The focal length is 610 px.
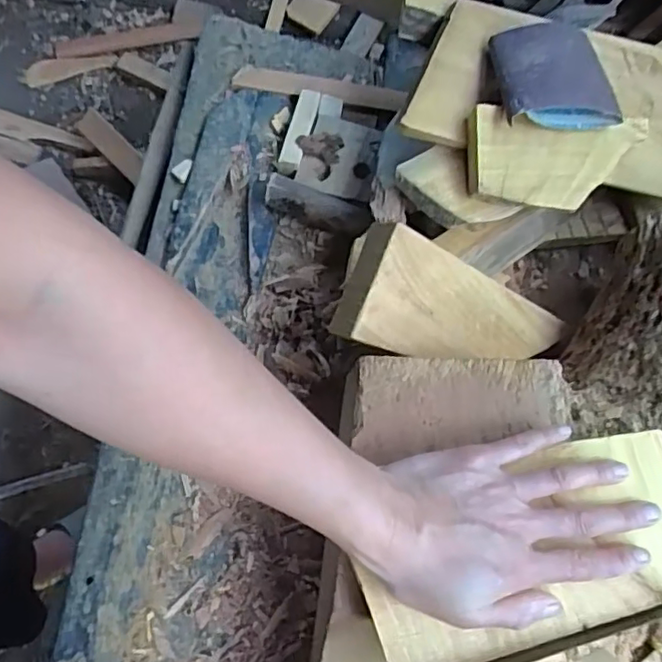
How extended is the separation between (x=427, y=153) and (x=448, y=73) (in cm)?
7.3

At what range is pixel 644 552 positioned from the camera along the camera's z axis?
0.363 meters

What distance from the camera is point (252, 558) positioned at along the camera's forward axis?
528mm

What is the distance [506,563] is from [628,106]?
17.69 inches

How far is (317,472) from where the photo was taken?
0.283 m

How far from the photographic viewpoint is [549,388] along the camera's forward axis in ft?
1.399

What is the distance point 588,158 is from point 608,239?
13.4 centimetres

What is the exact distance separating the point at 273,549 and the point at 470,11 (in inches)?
20.24

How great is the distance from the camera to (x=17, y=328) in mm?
194

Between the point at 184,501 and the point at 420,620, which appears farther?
the point at 184,501

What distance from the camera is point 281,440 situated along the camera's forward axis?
26.8 centimetres

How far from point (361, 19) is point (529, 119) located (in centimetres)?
107.1

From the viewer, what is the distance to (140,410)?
9.07 inches

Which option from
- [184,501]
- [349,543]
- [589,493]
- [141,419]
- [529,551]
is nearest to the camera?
[141,419]

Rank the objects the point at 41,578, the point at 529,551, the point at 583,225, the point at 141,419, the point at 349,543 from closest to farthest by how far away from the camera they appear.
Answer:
the point at 141,419, the point at 349,543, the point at 529,551, the point at 583,225, the point at 41,578

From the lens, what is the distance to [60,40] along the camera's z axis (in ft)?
4.643

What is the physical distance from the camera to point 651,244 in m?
0.498

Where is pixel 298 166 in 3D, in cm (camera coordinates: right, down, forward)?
(-3.3, -16.5, 60.7)

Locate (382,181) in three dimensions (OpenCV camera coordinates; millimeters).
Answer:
(47, -138, 558)

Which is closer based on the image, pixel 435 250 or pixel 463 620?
pixel 463 620

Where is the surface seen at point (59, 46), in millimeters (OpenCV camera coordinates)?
(-632, -662, 1411)

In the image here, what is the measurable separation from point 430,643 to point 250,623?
0.703ft

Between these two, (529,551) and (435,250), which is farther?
(435,250)
